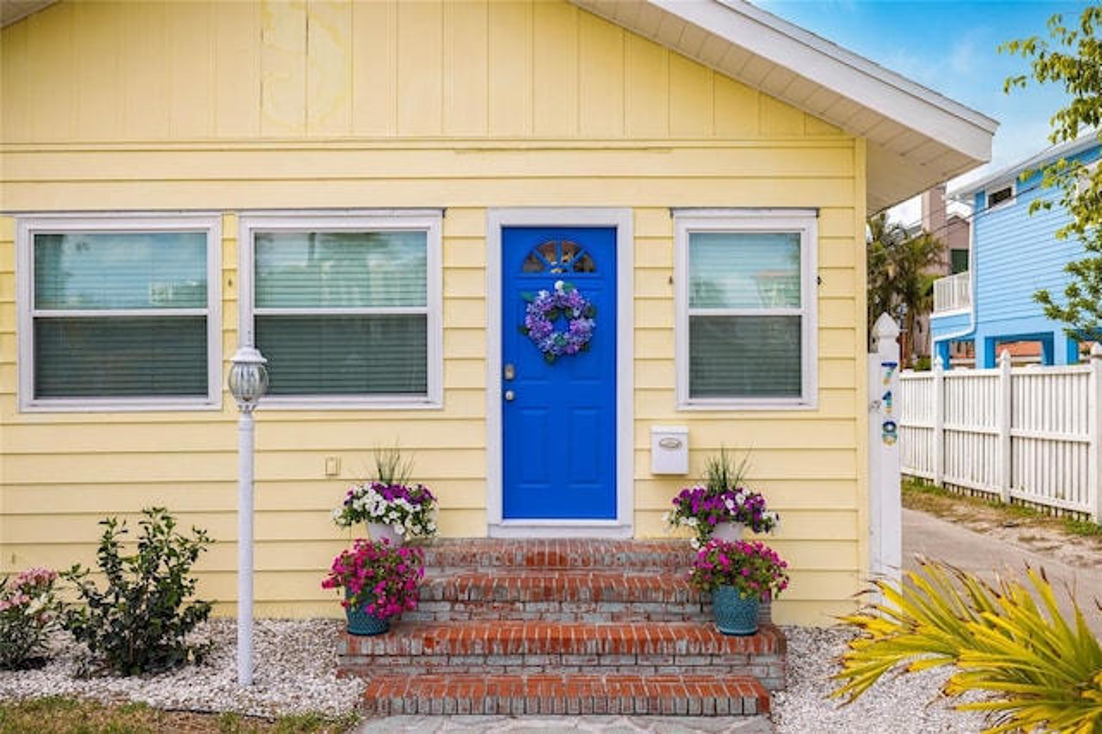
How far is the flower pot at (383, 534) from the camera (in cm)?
475.0
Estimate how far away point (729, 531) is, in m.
4.660
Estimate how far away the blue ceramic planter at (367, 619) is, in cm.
405.9
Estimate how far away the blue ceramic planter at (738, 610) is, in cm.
407.4
